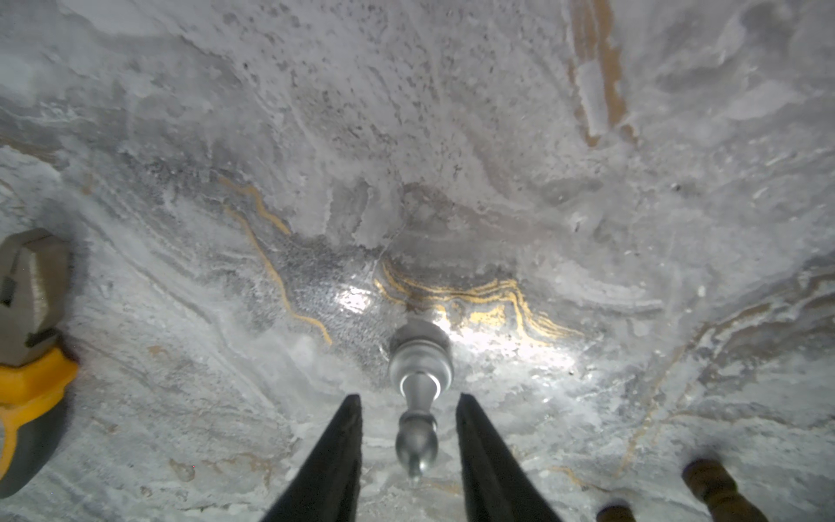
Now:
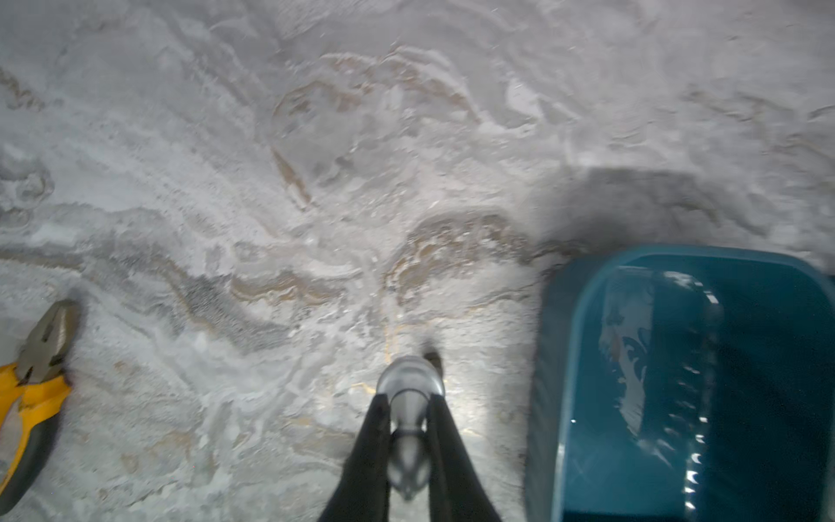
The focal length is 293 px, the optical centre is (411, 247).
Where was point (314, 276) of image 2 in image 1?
[557, 293]
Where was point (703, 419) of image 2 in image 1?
out of view
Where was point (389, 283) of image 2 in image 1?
[704, 342]
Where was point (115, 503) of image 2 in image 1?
[163, 503]
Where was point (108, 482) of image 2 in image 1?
[152, 482]
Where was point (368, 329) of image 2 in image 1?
[619, 403]
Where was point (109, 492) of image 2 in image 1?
[154, 491]
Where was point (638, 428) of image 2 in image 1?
out of view
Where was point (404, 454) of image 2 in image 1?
moved
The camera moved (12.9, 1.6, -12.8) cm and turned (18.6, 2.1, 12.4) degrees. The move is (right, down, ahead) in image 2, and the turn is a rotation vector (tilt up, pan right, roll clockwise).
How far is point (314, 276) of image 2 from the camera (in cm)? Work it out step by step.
Same point in image 1: (557, 293)
Lens distortion: small
With the camera's turn undone = (557, 293) rotated by (-18.6, -2.1, -12.4) degrees = (574, 361)
Disparity in x = 574 - 314 = 260 px
Pixels from centre = 574 - 411 = 163 px
Depth = (focal length * move right - pixels from centre * move ahead) / disparity = (293 * 12.9 - 163 * (-12.8)) / 260 = (3779.7 - (-2086.4)) / 260 = 5866.1 / 260 = 22.6 cm
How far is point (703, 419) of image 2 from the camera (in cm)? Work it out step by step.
Same point in image 1: out of view, so can't triangulate
Depth by eye ~ 22.9 cm
